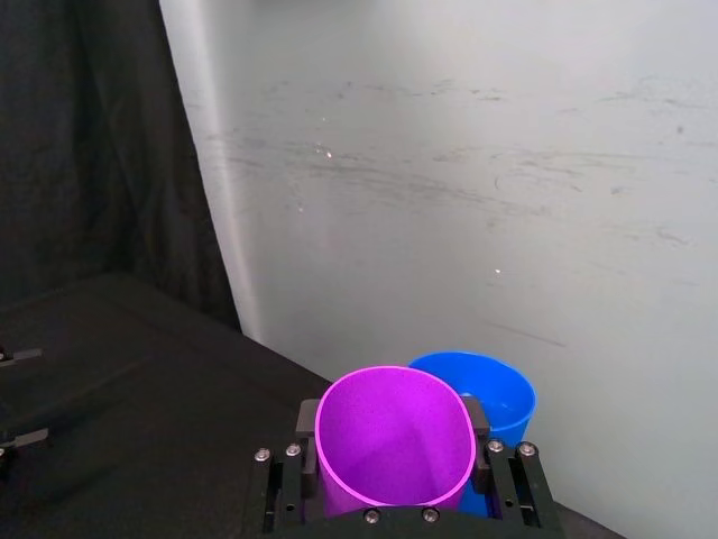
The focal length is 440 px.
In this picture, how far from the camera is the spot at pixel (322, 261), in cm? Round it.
88
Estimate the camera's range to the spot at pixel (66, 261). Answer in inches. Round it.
31
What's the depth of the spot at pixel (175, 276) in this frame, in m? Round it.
0.96
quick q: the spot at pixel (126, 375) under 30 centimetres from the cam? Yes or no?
no
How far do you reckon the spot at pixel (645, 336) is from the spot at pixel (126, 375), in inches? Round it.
25
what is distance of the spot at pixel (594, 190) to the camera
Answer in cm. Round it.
52
